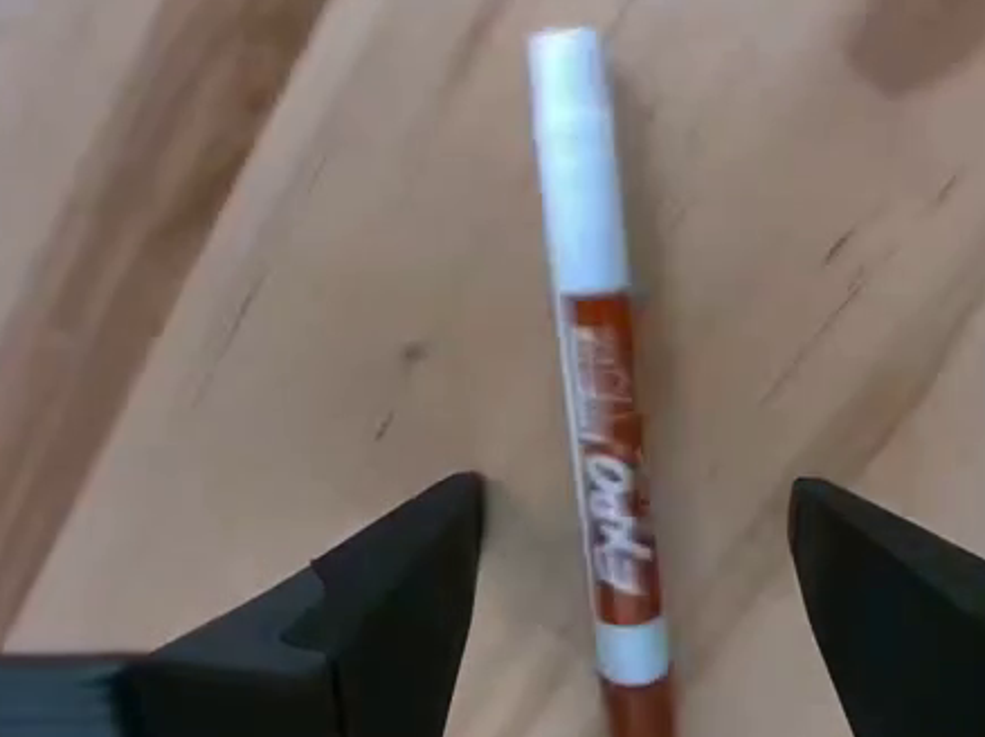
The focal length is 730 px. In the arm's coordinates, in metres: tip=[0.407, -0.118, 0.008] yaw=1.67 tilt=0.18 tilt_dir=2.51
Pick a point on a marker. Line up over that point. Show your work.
Marker: at (597, 428)
Going straight down, the gripper lands at: (650, 515)
Offset right in the picture: about -0.009 m
Offset up in the picture: about 0.016 m
Picture right, in the arm's axes = (cos(yaw), sin(yaw)) = (cos(1.67), sin(1.67)) = (-0.099, 0.995)
Picture up, in the arm's axes = (-sin(yaw), cos(yaw)) = (-0.995, -0.099)
Move = offset right * picture right + offset up * picture up = -0.009 * (-0.099, 0.995) + 0.016 * (-0.995, -0.099) = (-0.015, -0.011) m
Target = tip + move = (0.407, -0.118) + (-0.015, -0.011) = (0.392, -0.129) m
Length of the move = sqrt((-0.015)^2 + (-0.011)^2) = 0.019 m
Already lined up (within 0.02 m)? 0.019 < 0.02, so yes
